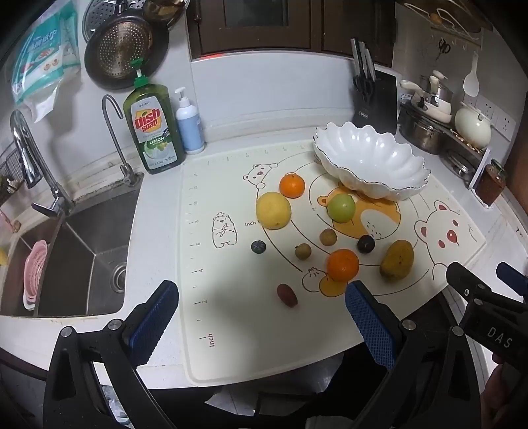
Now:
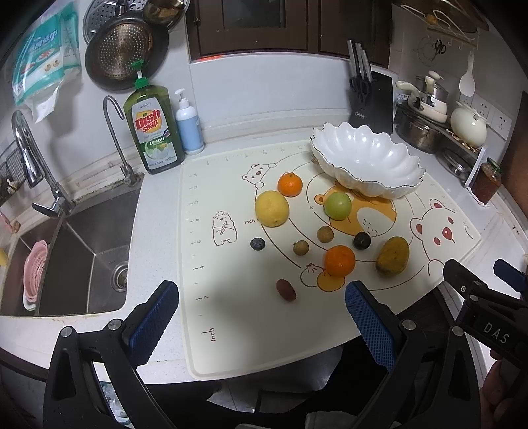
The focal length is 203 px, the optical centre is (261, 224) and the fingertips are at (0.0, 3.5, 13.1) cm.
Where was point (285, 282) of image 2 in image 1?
[286, 287]
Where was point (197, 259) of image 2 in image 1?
[196, 262]
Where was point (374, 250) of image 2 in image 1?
[378, 254]
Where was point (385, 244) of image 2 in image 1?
[389, 247]
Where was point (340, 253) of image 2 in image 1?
[343, 257]
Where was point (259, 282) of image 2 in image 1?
[259, 286]
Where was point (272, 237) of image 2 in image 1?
[274, 239]
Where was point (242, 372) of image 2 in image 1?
[241, 378]
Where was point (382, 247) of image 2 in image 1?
[387, 251]
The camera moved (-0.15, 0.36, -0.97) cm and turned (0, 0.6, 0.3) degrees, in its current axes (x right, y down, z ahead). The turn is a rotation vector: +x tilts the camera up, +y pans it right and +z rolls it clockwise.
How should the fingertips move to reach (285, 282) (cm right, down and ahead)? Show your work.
Same point in image 1: (286, 287)
Lens distortion: small
With the camera's turn undone = (286, 287) rotated by (0, -0.6, -0.3) degrees = (284, 287)
Parallax in y = 287 − 282 = 5 px, too small to triangulate
Depth ≈ 25.7 cm
Right of the camera ≈ 3.1 cm
Down from the camera ≈ 7.7 cm
From the fingertips = (right, down, depth) − fingertips = (3.1, 7.7, 25.7) − (0.0, 3.5, 13.1) = (3.1, 4.2, 12.6) cm
Between the fingers? no
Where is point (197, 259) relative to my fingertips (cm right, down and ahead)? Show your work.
Same point in image 1: (196, 262)
Lens distortion: small
With the camera's turn undone = (196, 262) rotated by (0, -0.6, -0.3) degrees = (194, 262)
Parallax in x = 194 − 197 = -3 px, too small to triangulate
Depth ≈ 30.2 cm
Right of the camera ≈ -10.0 cm
Down from the camera ≈ 5.5 cm
From the fingertips = (right, down, depth) − fingertips = (-10.0, 5.5, 30.2) − (0.0, 3.5, 13.1) = (-10.0, 2.0, 17.1) cm
Between the fingers? no
